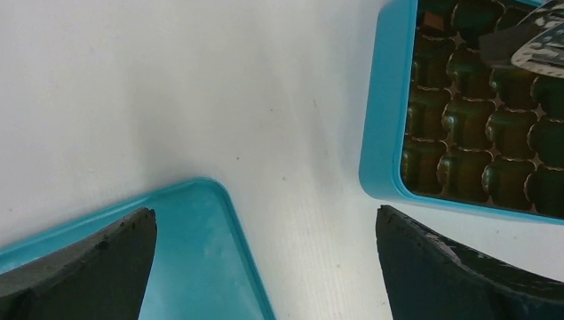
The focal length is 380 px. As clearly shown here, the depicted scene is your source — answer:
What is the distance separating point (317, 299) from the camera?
31.7 cm

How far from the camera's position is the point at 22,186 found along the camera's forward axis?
26.8 cm

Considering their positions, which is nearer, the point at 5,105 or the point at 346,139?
the point at 5,105

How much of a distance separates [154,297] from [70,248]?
0.205 metres

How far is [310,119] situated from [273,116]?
3.3cm

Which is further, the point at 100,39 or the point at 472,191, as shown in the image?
the point at 472,191

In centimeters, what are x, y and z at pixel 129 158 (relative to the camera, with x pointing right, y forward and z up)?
(-11.7, 28.9, 0.1)

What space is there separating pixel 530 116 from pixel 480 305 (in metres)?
0.327

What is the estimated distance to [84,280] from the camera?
3.48 inches

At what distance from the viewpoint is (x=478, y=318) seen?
7.7 cm

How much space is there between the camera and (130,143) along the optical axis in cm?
29.0

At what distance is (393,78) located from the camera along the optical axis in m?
0.305

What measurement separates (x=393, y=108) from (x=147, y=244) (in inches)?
8.58

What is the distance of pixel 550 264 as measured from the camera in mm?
378

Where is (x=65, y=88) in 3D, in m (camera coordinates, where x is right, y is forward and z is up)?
(-0.162, 0.281, 0.054)

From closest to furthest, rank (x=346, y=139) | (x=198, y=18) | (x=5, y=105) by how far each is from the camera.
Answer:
(x=5, y=105) < (x=198, y=18) < (x=346, y=139)

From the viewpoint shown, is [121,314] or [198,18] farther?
[198,18]

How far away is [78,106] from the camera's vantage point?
283 mm

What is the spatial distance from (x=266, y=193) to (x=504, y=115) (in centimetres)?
21.6

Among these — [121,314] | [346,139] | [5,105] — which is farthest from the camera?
[346,139]

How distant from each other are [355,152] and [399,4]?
4.93 inches

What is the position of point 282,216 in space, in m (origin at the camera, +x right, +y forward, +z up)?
(0.000, 0.315, -0.046)

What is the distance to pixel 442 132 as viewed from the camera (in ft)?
1.044
